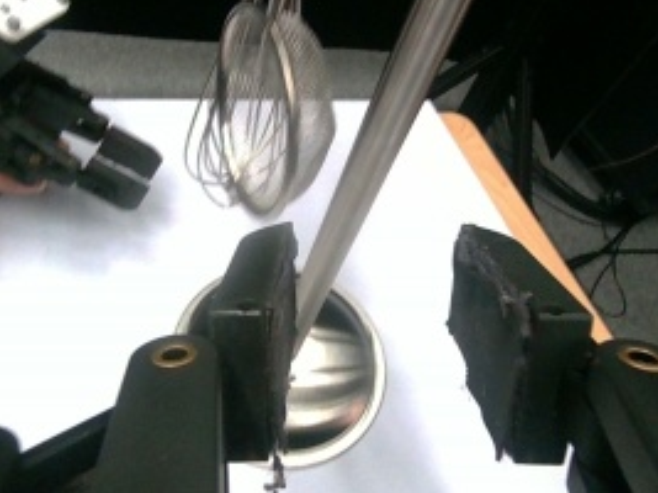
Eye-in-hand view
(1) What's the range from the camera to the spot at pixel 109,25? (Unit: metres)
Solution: That's 1.20m.
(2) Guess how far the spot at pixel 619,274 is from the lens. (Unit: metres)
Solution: Approximately 1.49m.
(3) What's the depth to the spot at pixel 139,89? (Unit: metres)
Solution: The camera is 1.28m from the spot at pixel 139,89.
